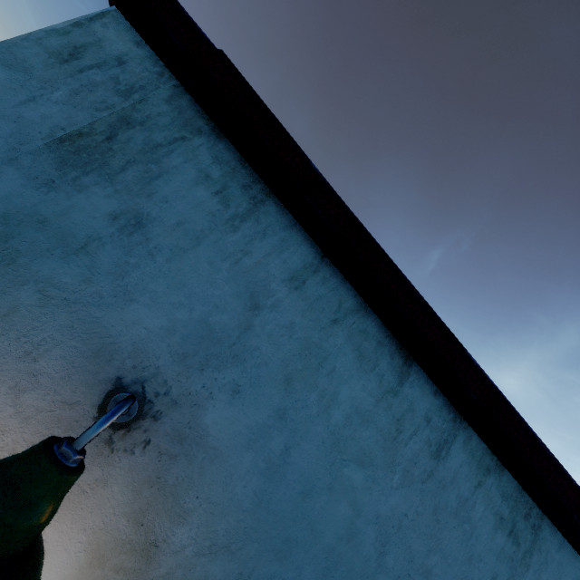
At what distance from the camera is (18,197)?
1.23 meters

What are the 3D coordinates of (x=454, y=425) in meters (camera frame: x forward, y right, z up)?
(1.68, 0.95, -0.78)

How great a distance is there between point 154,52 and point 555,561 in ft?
12.0

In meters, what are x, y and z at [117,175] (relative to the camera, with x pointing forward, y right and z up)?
(1.36, -0.81, 0.54)

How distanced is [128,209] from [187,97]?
713mm

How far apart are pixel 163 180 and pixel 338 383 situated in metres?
1.35

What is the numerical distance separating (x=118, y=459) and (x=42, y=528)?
540 mm

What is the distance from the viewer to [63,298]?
3.96ft

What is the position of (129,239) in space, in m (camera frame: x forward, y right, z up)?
(1.33, -0.74, 0.23)

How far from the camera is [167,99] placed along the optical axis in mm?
1511

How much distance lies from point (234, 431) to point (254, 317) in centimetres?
53

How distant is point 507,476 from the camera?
5.65ft

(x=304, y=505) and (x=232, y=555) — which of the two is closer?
(x=232, y=555)

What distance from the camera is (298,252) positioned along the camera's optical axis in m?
1.58

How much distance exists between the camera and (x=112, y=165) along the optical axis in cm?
137

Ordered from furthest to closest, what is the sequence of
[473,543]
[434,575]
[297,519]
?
[473,543] → [434,575] → [297,519]

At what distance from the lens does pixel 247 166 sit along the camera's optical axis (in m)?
1.58

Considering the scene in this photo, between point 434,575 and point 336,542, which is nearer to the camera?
point 336,542

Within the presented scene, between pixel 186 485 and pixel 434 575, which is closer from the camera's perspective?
pixel 186 485

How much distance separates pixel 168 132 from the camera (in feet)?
4.85

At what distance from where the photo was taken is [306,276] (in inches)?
61.6

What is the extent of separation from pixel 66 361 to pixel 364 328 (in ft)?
4.57

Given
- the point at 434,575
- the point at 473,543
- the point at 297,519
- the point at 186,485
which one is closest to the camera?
the point at 186,485
